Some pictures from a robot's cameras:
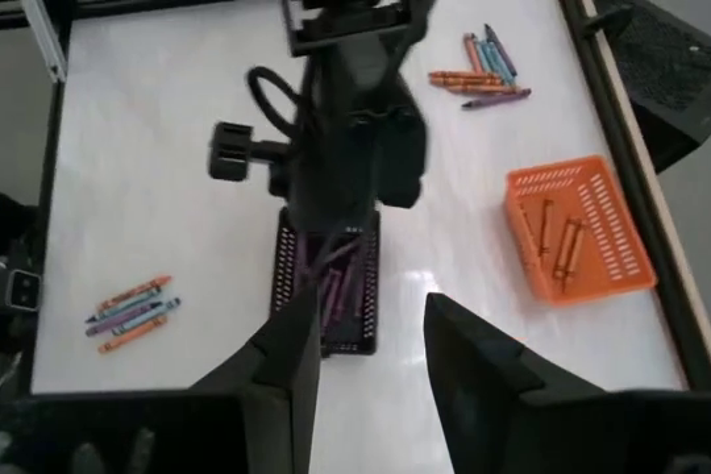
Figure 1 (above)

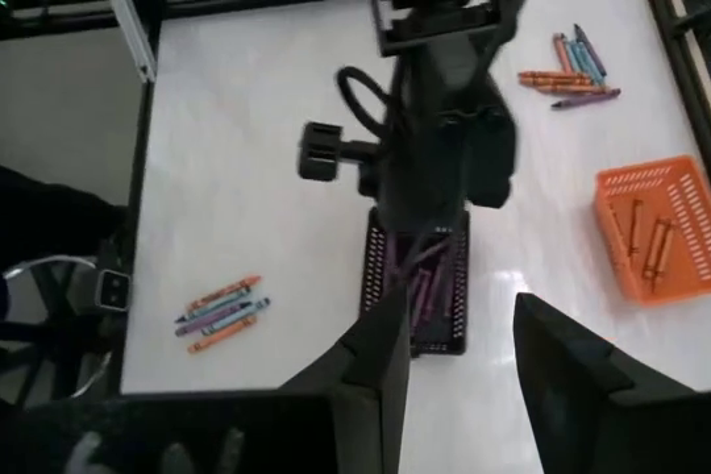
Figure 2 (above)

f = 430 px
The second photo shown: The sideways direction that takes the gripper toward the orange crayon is left.
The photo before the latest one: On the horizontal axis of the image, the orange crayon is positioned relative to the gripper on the left.
